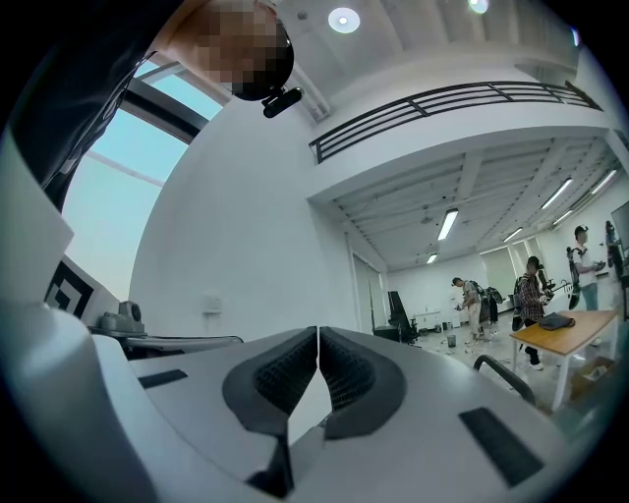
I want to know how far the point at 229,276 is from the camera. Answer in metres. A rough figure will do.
0.71 m
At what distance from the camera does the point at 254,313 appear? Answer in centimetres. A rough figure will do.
78 cm
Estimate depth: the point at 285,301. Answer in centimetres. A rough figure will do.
101 cm
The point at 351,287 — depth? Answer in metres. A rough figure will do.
2.17 m
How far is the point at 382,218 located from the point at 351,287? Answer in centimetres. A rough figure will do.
134 cm
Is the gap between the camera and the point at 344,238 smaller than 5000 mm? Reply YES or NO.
YES
